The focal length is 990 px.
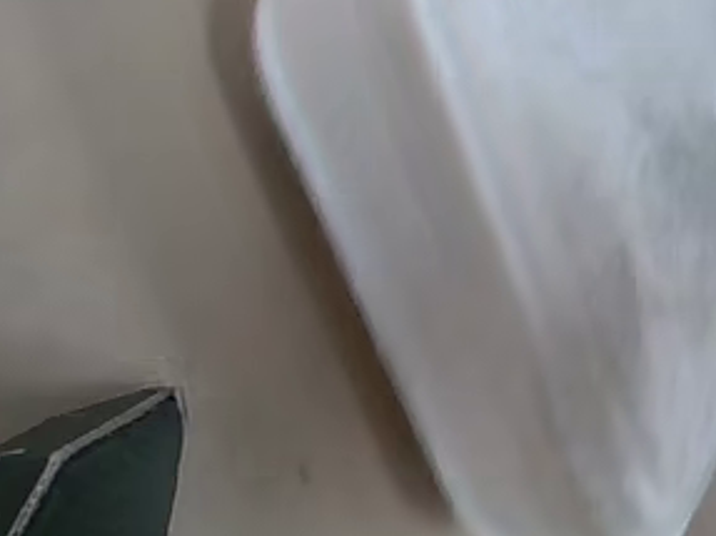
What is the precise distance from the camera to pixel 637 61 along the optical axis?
129 mm

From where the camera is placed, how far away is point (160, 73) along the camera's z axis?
11.1cm

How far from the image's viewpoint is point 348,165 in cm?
10.8

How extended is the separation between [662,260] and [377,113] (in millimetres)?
44

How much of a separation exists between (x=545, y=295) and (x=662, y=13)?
5.7 cm

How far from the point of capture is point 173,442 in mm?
94

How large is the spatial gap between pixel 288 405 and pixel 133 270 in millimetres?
25

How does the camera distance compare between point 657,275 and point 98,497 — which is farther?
point 657,275

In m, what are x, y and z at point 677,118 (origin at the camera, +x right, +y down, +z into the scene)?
(0.044, -0.021, 0.136)

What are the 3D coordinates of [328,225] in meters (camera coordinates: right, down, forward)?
(-0.003, -0.005, 0.115)

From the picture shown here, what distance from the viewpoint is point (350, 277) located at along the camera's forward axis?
0.381 feet

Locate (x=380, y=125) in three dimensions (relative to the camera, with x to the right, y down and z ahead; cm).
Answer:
(0.2, -1.5, 10.4)

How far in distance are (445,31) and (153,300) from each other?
40 mm

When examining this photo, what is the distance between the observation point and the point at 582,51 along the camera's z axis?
11.7 cm

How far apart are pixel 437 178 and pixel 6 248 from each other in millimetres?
42

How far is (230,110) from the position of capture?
4.62 inches

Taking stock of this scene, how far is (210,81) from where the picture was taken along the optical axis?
0.116m

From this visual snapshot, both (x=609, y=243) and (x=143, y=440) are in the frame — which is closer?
(x=143, y=440)

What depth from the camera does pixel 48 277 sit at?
0.096 metres

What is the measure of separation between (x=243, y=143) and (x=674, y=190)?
0.057 metres
